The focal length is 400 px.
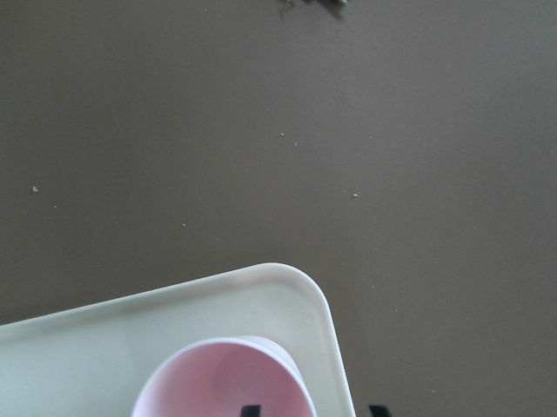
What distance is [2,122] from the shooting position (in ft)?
0.929

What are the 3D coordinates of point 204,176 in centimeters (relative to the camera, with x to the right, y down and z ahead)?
(-4.9, -2.0, 26.5)

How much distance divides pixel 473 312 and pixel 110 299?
0.728ft

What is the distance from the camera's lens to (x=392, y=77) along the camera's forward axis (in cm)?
26.6

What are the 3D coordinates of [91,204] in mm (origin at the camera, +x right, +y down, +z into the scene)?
(-125, -2, 268)

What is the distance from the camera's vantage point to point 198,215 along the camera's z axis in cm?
26.1

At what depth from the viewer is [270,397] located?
234mm

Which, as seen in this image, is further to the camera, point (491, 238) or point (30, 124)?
point (30, 124)

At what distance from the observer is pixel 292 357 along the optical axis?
24.0 cm

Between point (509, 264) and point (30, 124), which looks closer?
point (509, 264)

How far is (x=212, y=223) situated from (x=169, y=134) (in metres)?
0.069

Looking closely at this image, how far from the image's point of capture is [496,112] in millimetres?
257

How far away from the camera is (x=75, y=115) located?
0.280 meters

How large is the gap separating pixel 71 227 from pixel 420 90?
0.246 metres

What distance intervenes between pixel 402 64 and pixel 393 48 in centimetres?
1.3

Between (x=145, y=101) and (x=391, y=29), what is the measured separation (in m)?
0.174

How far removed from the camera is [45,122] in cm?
28.1

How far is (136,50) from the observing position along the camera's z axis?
284mm

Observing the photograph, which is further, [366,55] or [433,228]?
[366,55]

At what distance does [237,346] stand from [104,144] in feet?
0.527

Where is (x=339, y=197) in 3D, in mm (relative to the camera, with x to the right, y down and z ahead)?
(38, -6, 255)
